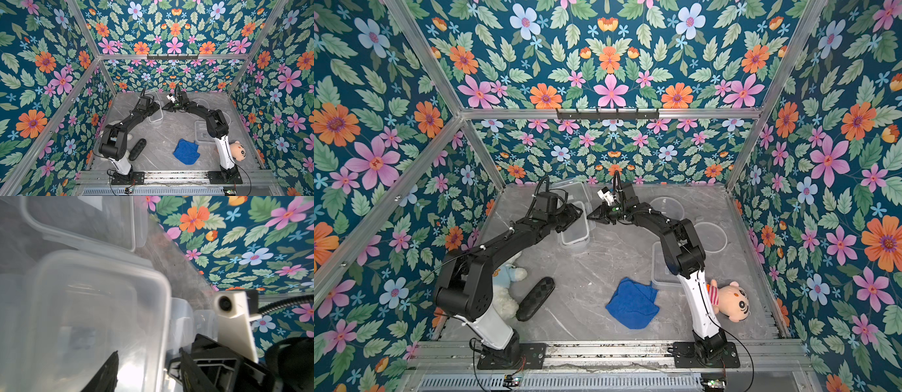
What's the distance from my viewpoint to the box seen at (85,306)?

0.180 meters.

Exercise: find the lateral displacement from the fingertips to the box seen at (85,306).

0.109 meters left.

